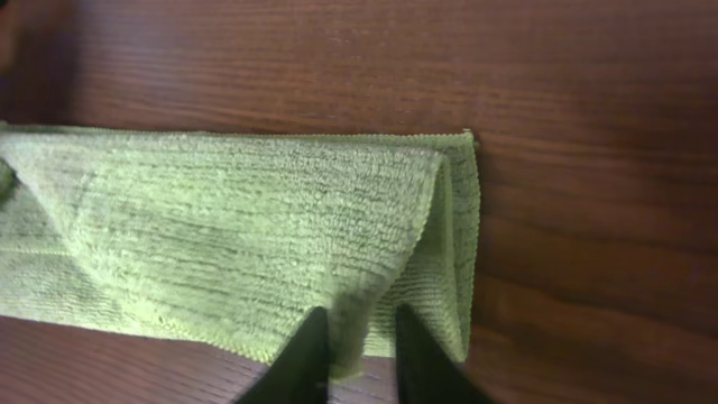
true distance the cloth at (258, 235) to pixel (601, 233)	13.9 centimeters
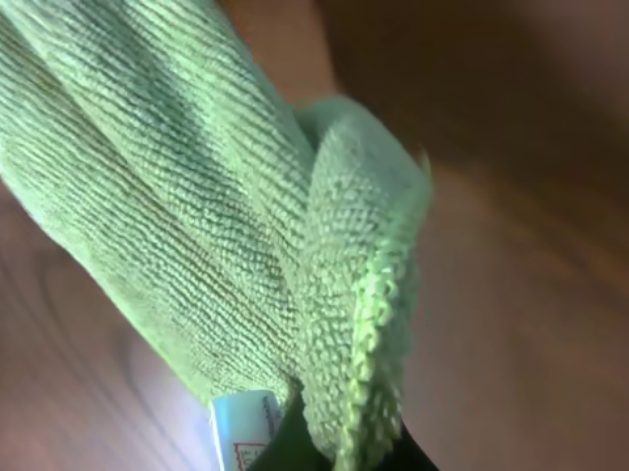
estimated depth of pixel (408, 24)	31.7 centimeters
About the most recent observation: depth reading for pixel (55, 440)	35.2 centimeters
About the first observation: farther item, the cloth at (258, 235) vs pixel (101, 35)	pixel (101, 35)
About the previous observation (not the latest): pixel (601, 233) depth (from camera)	14.1 centimeters
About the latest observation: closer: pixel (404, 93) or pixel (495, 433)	pixel (495, 433)
